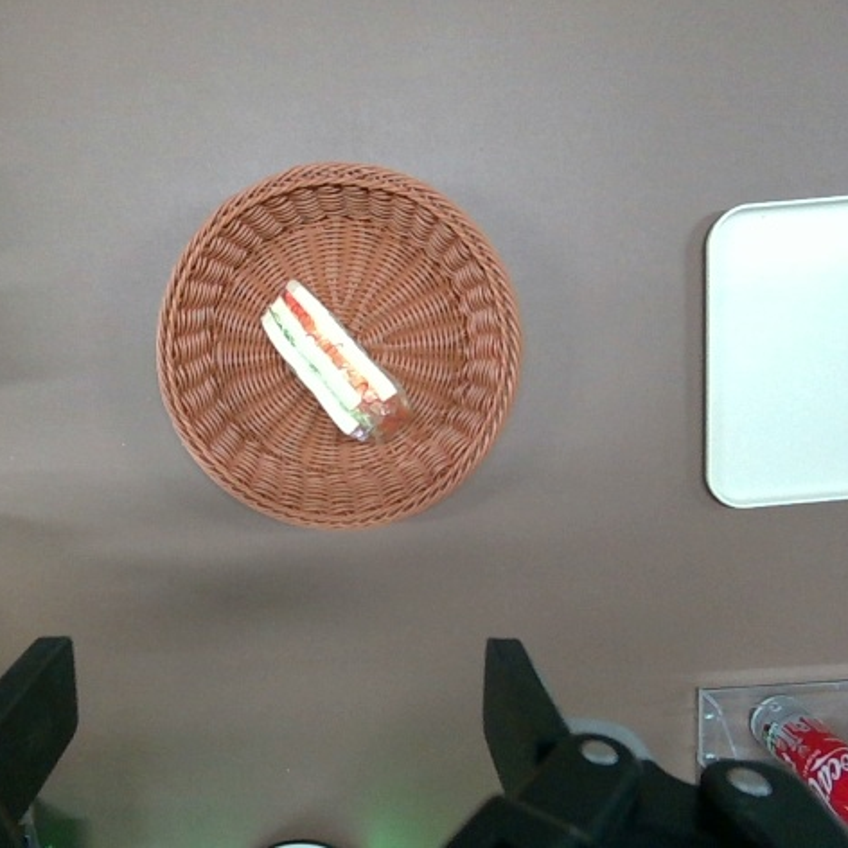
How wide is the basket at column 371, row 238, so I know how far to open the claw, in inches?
11.5 inches
